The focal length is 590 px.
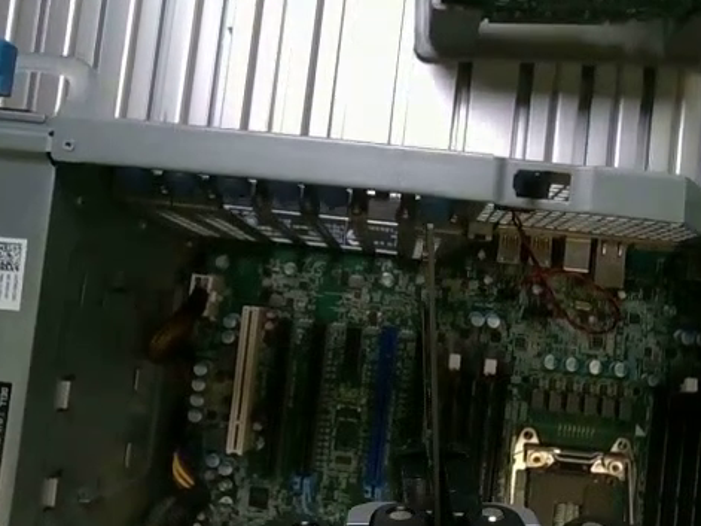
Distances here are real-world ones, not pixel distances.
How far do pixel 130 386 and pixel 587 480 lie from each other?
258mm

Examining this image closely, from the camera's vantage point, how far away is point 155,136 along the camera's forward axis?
21.1 cm

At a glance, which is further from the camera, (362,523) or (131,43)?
(131,43)

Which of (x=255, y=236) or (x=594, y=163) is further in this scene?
(x=594, y=163)

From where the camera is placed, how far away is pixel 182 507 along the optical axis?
10.81 inches

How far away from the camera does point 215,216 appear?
10.77 inches

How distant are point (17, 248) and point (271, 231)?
12.3 centimetres

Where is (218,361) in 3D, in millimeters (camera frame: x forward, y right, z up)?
(351, -78, -59)

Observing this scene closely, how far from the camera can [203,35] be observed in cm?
39.5

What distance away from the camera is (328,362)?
34.8 centimetres

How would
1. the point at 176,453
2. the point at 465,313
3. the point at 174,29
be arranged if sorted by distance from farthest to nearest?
the point at 174,29
the point at 465,313
the point at 176,453

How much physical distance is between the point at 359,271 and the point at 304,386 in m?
0.076

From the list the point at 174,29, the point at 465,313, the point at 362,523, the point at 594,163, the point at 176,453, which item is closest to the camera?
the point at 362,523

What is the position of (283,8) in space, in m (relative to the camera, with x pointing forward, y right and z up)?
(0.394, -0.043, 0.165)

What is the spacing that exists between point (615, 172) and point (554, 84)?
0.199 metres

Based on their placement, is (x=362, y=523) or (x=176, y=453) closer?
(x=362, y=523)

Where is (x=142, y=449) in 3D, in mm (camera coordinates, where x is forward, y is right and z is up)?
(310, -110, -99)

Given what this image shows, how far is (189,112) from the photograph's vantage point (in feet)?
1.273

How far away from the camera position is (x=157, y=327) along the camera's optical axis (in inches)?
12.45

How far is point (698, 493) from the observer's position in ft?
1.052

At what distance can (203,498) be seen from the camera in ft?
0.936

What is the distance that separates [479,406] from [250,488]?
144 mm

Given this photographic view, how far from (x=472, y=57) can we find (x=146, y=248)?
0.766 feet
